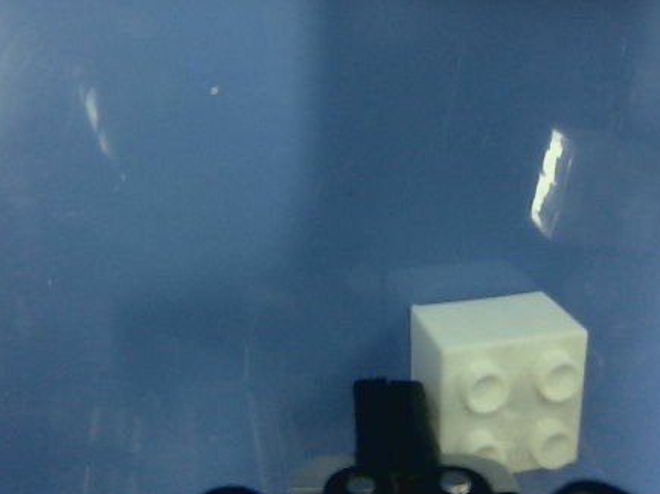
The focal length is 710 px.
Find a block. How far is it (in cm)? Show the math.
Location: (499, 363)
Endpoints: (421, 381), (583, 381)
Size in the image = 583 - 421 = 162 px
Real size ≈ 3.3 cm
Distance = focal length × real size / size in the image = 710 × 3.3 / 162 = 14.5 cm
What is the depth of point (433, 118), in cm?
14.7
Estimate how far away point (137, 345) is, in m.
0.146
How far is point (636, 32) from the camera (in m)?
0.152
